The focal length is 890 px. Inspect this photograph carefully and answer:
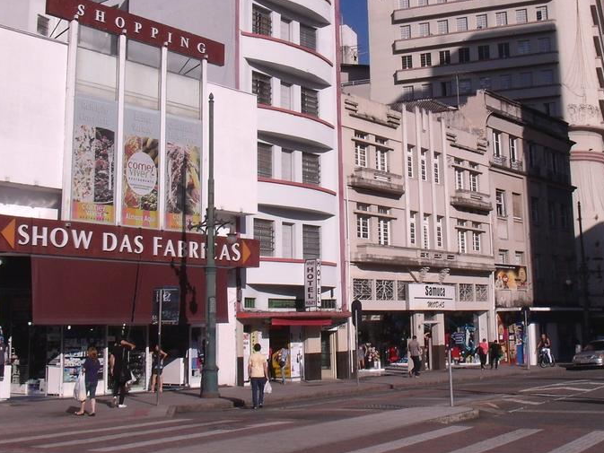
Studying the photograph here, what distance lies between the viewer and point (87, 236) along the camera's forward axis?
88.2 feet

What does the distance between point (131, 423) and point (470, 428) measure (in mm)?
7565

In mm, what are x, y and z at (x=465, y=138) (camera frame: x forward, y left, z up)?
(51044, -9391, 5064)

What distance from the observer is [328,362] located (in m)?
38.4

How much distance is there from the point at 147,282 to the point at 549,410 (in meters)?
13.5

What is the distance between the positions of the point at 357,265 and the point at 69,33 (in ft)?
58.8

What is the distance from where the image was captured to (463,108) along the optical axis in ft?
177

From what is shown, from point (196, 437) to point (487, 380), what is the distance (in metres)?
21.6

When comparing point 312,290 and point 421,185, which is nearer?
point 312,290

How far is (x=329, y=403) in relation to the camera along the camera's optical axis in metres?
26.2

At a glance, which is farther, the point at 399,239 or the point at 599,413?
the point at 399,239

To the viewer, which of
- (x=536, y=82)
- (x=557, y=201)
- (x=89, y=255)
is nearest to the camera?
(x=89, y=255)

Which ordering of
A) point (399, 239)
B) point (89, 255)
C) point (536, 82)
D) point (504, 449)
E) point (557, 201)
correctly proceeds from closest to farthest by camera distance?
point (504, 449)
point (89, 255)
point (399, 239)
point (557, 201)
point (536, 82)

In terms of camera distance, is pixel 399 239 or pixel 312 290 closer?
pixel 312 290

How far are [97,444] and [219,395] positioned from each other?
11762mm

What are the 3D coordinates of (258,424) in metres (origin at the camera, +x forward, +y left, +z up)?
(18.55, 0.88, -4.04)

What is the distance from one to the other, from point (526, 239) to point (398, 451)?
151ft

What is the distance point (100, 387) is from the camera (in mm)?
29353

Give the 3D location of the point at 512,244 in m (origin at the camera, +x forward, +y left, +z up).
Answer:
(55.92, -13.18, -1.10)

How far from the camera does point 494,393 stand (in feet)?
88.3

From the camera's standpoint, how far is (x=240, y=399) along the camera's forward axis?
26.1 metres

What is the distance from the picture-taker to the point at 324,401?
2757 cm

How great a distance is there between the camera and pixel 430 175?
47.0m
